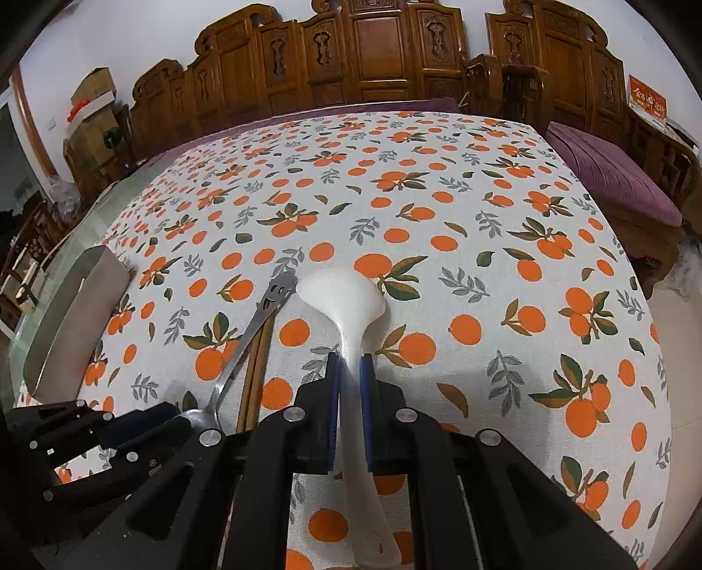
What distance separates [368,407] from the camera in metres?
0.085

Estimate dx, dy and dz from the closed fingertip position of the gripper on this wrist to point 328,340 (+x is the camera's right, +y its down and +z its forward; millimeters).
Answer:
(-14, -9, 38)

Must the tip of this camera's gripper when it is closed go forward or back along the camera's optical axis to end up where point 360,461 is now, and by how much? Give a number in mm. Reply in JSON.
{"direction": "back", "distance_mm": 24}

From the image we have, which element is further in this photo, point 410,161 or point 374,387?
point 410,161

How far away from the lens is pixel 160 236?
29.4cm

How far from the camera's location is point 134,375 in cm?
17.1

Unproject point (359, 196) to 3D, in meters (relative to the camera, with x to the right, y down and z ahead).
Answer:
(0.010, -0.100, 0.259)

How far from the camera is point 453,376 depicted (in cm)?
14.0

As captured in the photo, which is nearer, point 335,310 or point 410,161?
point 335,310

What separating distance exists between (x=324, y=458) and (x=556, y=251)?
23.1cm

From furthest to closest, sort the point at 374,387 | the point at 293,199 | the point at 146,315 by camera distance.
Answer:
the point at 293,199 > the point at 146,315 > the point at 374,387

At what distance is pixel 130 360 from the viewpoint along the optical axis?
0.181m

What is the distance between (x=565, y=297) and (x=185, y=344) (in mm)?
293

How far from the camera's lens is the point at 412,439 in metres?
0.071

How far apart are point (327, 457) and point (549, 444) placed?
12.8 cm

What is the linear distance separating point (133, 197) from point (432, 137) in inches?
26.59

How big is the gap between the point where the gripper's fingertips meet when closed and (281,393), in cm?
5.1

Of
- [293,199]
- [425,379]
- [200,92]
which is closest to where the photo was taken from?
[425,379]

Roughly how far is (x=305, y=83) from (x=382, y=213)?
1.122m

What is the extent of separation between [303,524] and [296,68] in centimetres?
138.7

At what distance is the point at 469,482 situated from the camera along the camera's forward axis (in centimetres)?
6.1

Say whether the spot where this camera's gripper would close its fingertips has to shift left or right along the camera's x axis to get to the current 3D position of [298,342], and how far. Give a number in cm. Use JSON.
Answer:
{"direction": "left", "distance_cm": 3.4}

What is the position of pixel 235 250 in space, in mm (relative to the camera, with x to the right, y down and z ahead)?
(-109, -43, 240)

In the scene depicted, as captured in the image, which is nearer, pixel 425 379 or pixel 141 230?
pixel 425 379

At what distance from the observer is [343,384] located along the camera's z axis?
0.124 metres

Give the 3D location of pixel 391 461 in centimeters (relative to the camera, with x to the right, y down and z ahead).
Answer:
(1.2, 4.6, 6.5)

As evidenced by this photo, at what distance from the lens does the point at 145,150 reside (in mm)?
1297
